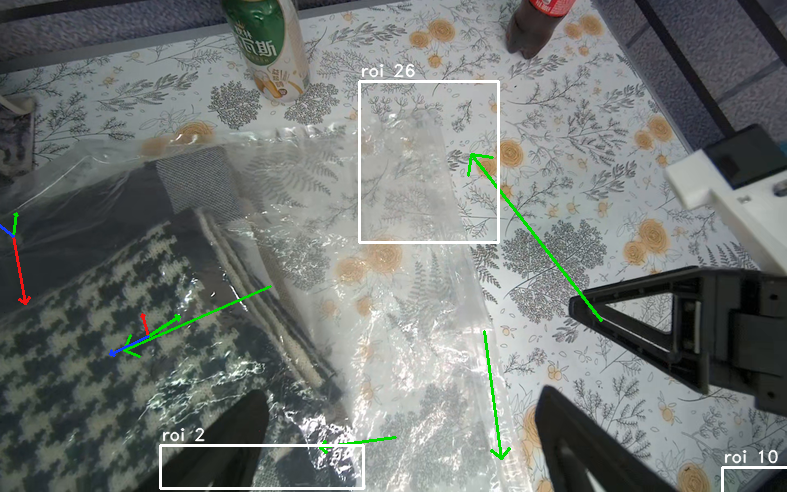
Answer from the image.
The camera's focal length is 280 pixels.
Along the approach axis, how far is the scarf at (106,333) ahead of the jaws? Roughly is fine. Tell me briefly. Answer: About 71 millimetres along the axis.
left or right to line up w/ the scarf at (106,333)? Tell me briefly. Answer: From what I can see, left.
